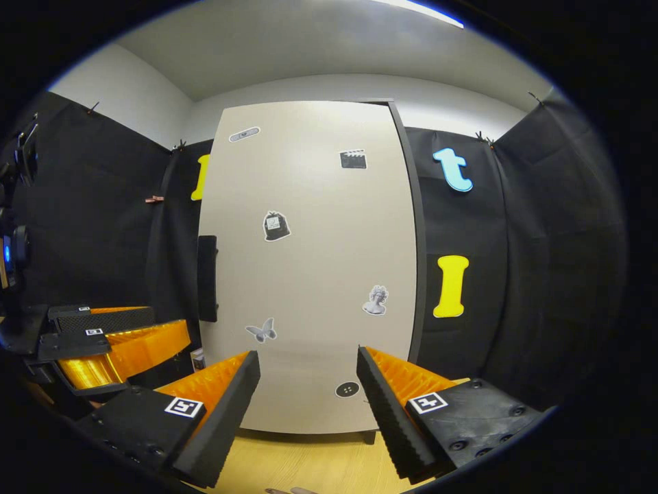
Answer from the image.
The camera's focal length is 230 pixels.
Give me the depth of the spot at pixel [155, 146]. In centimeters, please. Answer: 87.6 cm
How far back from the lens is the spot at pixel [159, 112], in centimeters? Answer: 88.2 cm
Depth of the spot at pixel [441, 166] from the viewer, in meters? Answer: 0.931 m
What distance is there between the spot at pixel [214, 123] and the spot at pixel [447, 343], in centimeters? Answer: 194.9 cm
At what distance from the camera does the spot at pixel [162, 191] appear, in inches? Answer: 37.2 in
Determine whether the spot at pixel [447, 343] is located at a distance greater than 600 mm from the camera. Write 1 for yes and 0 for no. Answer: 1
